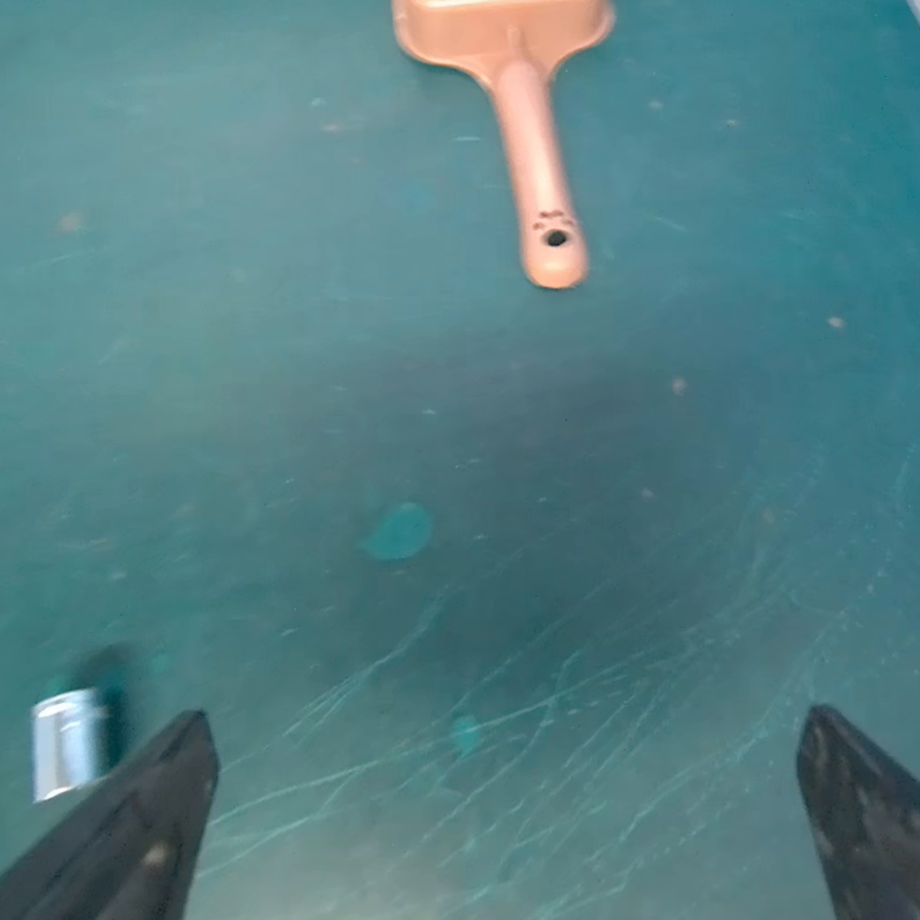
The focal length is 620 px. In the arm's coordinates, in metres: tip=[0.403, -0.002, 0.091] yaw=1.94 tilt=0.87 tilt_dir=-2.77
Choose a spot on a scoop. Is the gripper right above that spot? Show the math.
Scoop: pixel (509, 27)
Spot straight below the gripper: (493, 741)
Gap right in the picture ~ 0.004 m
Gap up in the picture ~ 0.234 m
Picture right, in the arm's axes = (cos(yaw), sin(yaw)) = (cos(1.94), sin(1.94)) = (-0.361, 0.933)
Picture up, in the arm's axes = (-sin(yaw), cos(yaw)) = (-0.933, -0.361)
Move = gap right * picture right + gap up * picture up = 0.004 * (-0.361, 0.933) + 0.234 * (-0.933, -0.361) = (-0.220, -0.081) m
Goal = tip + move = (0.403, -0.002) + (-0.220, -0.081) = (0.183, -0.083) m
Length of the move = sqrt((-0.220)**2 + (-0.081)**2) = 0.234 m
Lined up (within 0.02 m)? 0.234 >= 0.02, so no
